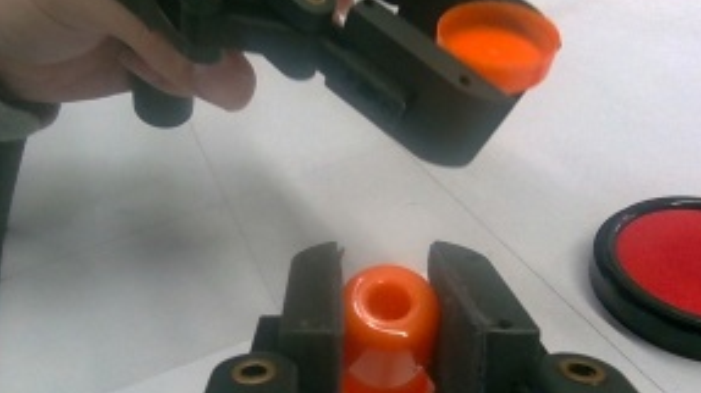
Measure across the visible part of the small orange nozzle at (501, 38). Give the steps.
Real span: about 2.5 cm
Edge pixels: (458, 6), (545, 70)
Span in the image = sqrt((545 - 458)^2 + (70 - 6)^2) = 108 px
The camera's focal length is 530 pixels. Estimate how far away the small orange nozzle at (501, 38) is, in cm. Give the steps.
Distance from the camera = focal length * real span / span in the image = 530 * 2.5 / 108 = 12.3 cm
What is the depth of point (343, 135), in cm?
28.9
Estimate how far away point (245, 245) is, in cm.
23.1
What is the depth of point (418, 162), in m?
0.261
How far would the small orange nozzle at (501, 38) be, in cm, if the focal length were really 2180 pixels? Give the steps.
Distance from the camera = focal length * real span / span in the image = 2180 * 2.5 / 108 = 50.5 cm
